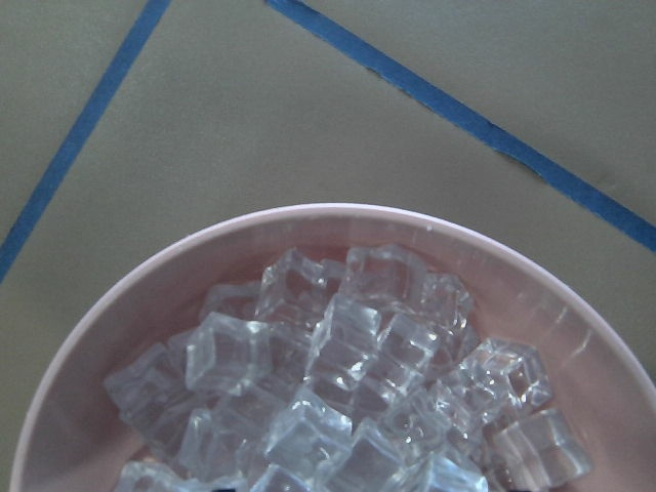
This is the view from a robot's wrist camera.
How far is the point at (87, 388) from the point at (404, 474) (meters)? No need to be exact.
around 0.11 metres
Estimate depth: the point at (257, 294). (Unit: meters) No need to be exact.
around 0.18 metres
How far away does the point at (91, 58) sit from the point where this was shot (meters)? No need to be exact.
around 0.24 metres
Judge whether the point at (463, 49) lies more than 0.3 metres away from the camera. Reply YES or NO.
NO
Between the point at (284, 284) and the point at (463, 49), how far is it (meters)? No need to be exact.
around 0.14 metres
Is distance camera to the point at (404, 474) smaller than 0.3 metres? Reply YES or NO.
YES
